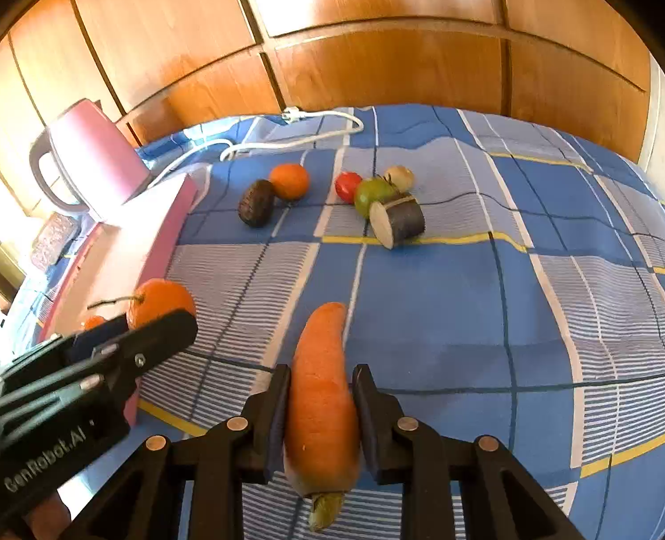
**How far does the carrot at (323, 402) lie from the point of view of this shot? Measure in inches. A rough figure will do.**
3 inches.

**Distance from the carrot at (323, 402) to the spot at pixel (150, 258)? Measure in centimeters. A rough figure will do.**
19 centimeters or so.

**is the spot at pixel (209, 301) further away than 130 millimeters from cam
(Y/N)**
Y.

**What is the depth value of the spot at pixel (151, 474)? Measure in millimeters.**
The camera is 43 millimeters from the spot at pixel (151, 474).

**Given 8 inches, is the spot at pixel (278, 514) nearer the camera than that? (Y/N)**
Y.

